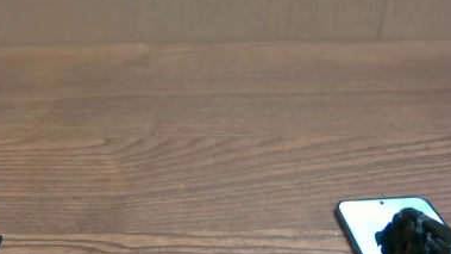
how far forward along the approach axis is the phone located at (363, 214) relative to the finger tips
~16.1 cm

Looking at the image, how far left or right of the fingertips is the phone located at (363, 214)?
14.7 cm to the right

